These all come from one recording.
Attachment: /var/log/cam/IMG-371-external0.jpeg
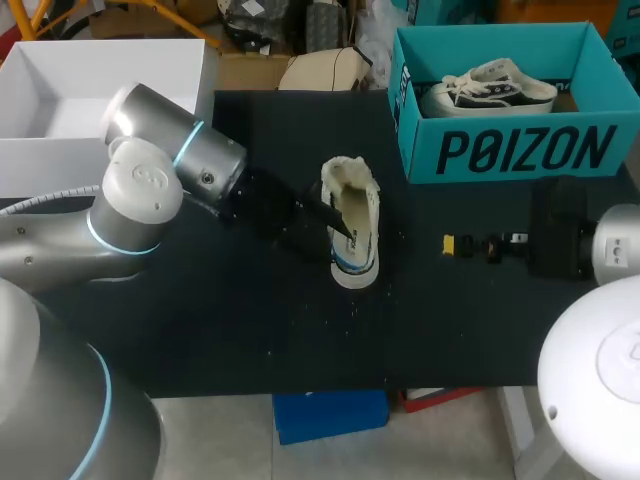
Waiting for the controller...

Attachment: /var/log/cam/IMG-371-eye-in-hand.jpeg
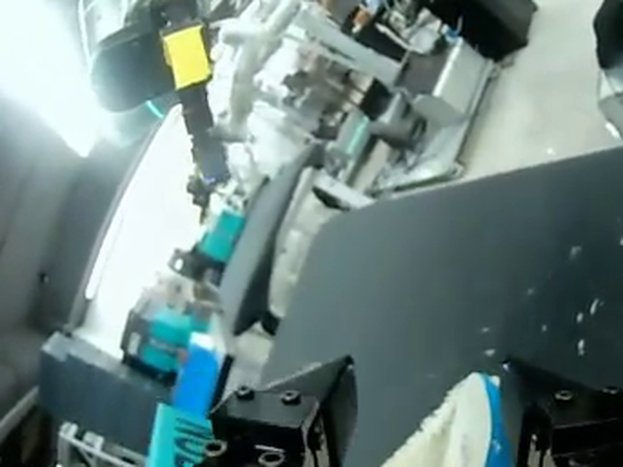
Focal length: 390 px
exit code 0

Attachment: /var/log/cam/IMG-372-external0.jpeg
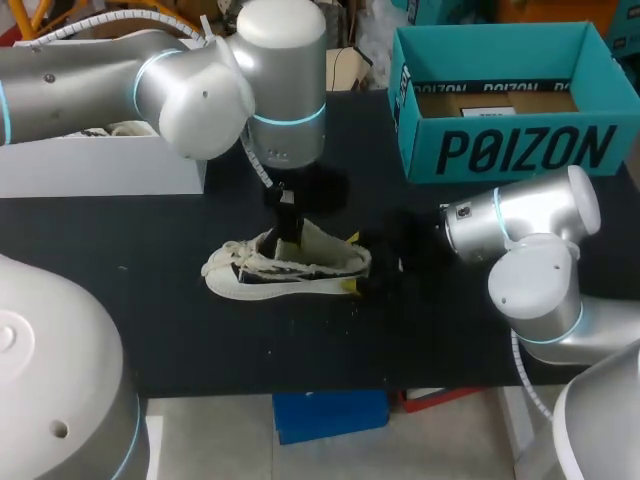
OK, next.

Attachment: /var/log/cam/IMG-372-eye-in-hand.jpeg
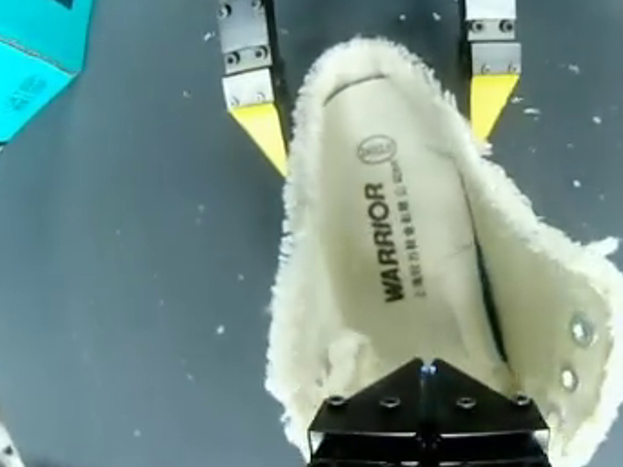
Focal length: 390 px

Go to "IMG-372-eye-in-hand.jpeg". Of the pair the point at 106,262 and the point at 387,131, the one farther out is the point at 106,262.
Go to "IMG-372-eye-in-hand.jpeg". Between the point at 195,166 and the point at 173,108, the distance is 0.04 m.
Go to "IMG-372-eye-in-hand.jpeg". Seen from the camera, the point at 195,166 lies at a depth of 0.21 m.
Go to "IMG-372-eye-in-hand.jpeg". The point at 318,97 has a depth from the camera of 0.15 m.
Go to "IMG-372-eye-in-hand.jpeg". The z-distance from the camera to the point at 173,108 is 0.21 m.
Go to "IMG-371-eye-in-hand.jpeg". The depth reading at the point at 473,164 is 1.63 m.
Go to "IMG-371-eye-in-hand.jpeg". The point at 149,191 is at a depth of 5.18 m.
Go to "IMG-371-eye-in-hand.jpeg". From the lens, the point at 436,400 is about 0.23 m away.
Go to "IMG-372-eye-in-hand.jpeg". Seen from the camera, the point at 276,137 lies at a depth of 0.15 m.
